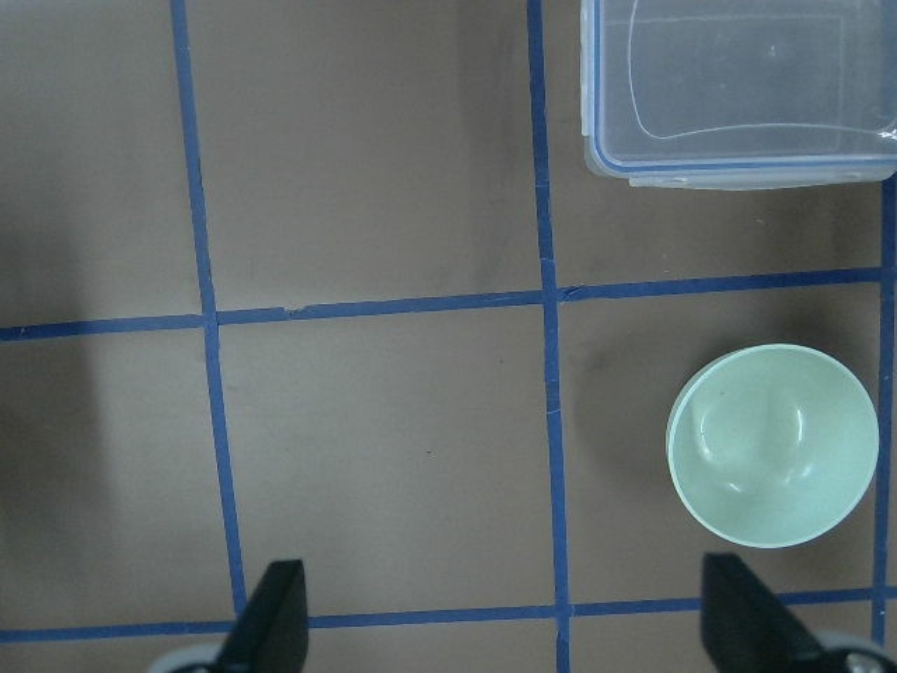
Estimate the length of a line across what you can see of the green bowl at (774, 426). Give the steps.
True span ≈ 13.4 cm
Edge pixels: (772, 345), (772, 547)
Span in pixels = 547 − 345 = 202 px
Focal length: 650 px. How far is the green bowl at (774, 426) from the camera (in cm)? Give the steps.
Distance = focal length × true span / span in pixels = 650 × 13.4 / 202 = 43.1 cm
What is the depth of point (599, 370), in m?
0.469
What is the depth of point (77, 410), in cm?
48.2
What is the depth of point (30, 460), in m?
0.488
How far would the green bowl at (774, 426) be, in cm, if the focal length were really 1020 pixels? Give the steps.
Distance = focal length × true span / span in pixels = 1020 × 13.4 / 202 = 67.7 cm
